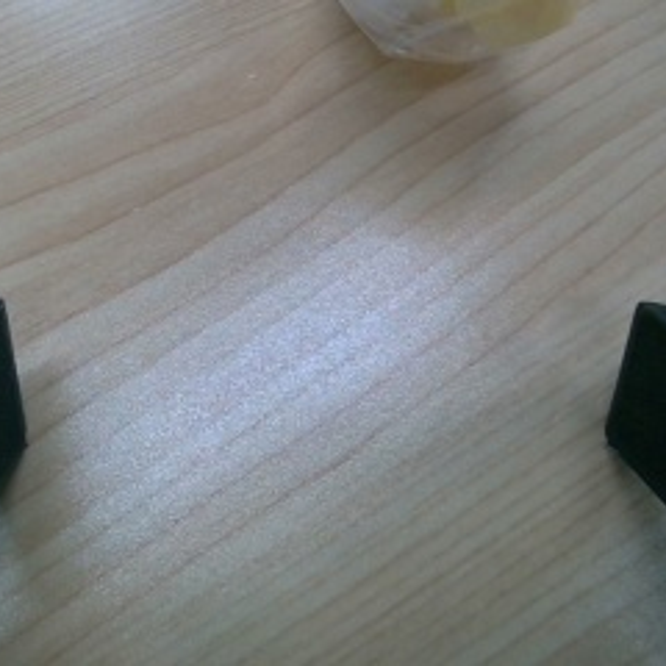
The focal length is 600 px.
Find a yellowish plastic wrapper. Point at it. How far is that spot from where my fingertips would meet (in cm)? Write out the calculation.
Where the fingertips would meet: pixel (332, 367), depth ≈ 11.2 cm
Yellowish plastic wrapper: pixel (448, 31), depth ≈ 10.8 cm
Ahead = object depth - fingertip depth = 10.8 - 11.2 = -0.4 cm
Right of the fingertips ≈ 2.1 cm
Down from the fingertips ≈ -6.1 cm
Total distance = √(ahead² + right² + down²) = √((-0.4)² + 2.1² + (-6.1)²) = 6.5 cm
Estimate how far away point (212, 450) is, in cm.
9.4
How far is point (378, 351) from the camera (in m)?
0.100
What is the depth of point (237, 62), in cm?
12.5
